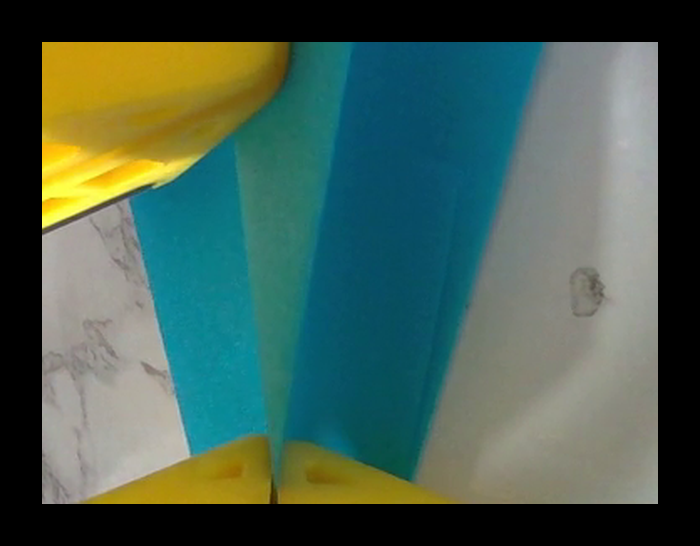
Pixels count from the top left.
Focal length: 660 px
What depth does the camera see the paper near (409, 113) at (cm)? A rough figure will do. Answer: ~8 centimetres
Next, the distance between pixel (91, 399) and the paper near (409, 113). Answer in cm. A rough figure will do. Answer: ~11 centimetres
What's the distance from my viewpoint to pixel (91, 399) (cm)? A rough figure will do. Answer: ~15 centimetres
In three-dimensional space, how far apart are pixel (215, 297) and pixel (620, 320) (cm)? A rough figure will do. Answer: ~7 centimetres
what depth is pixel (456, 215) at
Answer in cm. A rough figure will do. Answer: ~8 centimetres
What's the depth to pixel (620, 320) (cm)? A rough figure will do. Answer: ~7 centimetres
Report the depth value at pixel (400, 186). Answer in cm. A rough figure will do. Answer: ~8 centimetres
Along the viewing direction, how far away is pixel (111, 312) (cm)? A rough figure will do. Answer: ~14 centimetres
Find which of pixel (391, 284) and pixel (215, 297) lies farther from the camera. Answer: Pixel (215, 297)
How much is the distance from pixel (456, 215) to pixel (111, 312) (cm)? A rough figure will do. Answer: ~9 centimetres
